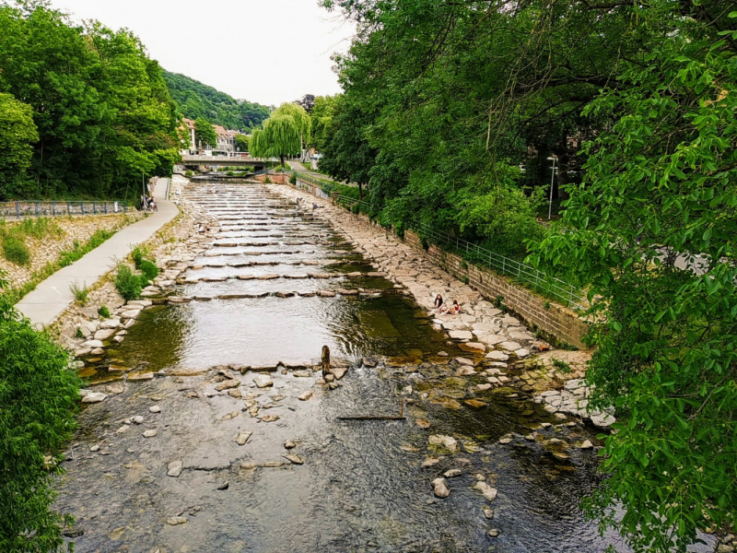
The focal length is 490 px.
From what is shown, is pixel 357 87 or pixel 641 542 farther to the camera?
pixel 357 87

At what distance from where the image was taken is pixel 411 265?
24.3 metres

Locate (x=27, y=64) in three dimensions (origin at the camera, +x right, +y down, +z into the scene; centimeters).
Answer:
(-1649, -1026, 2384)

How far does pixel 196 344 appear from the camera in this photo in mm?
14664

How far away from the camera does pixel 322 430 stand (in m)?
10.2

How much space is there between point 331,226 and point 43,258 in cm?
2208

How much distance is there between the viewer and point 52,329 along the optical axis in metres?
13.1

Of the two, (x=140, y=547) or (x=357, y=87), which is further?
(x=357, y=87)

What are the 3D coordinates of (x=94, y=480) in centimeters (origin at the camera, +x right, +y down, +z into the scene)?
(-473, 352, 851)

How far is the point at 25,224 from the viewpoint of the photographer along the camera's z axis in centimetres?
1917

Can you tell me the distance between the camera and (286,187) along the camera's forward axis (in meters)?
70.7

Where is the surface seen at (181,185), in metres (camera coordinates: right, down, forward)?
(-26.13, -12.71, 69.12)

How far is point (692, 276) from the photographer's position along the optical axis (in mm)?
4648

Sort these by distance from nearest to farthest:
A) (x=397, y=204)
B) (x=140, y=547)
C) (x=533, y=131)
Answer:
(x=140, y=547) < (x=533, y=131) < (x=397, y=204)

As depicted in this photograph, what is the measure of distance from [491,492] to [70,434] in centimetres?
816

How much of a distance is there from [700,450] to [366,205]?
34.6 meters

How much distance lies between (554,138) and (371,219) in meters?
15.5

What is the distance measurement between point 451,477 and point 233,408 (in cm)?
510

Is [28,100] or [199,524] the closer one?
[199,524]

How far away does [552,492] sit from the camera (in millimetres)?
8297

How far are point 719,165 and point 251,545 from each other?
7404 millimetres

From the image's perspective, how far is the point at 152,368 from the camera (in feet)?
42.7

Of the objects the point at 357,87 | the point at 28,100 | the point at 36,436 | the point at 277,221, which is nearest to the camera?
the point at 36,436
